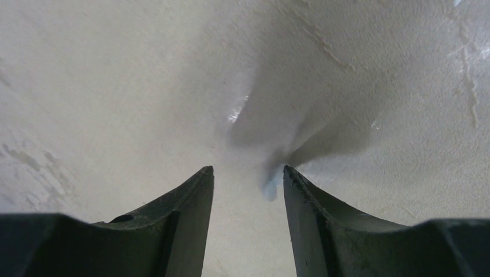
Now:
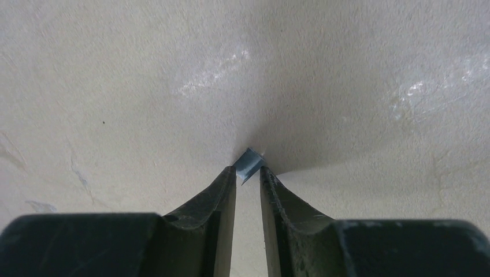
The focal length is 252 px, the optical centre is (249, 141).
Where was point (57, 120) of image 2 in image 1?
[120, 203]
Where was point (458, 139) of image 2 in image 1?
[359, 194]
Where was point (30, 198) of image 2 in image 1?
hidden
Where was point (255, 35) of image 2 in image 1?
[200, 150]
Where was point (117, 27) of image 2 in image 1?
[131, 154]
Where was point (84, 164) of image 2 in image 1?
hidden
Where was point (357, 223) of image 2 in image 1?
on the gripper
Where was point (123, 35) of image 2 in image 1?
[135, 158]
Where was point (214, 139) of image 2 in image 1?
hidden
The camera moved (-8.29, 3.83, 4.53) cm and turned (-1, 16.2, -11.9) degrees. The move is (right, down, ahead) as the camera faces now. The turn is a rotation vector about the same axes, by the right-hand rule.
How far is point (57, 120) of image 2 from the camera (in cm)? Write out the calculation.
Same point in image 1: (120, 203)
Lens distortion: small
With the camera's turn undone = (120, 203) rotated by (1, -16.2, 11.9) degrees = (0, 169)
Disparity in x = 0 - 57 = -57 px
Pixels from centre = 0 - 249 = -249 px
Depth = (focal length * move right - pixels from centre * move ahead) / disparity = (252 * (-8.29) - (-249) * 4.53) / (-57) = (-2089.08 - (-1127.97)) / (-57) = -961.11 / (-57) = 16.9 cm
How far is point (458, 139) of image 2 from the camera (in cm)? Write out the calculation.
Same point in image 1: (359, 194)
Lens distortion: small
With the camera's turn undone = (359, 194) rotated by (1, -16.2, 11.9) degrees = (270, 199)
Disparity in x = 270 - 458 = -188 px
Pixels from centre = 270 - 249 = 21 px
Depth = (focal length * move right - pixels from centre * move ahead) / disparity = (252 * (-8.29) - 21 * 4.53) / (-188) = (-2089.08 - 95.13) / (-188) = -2184.21 / (-188) = 11.6 cm
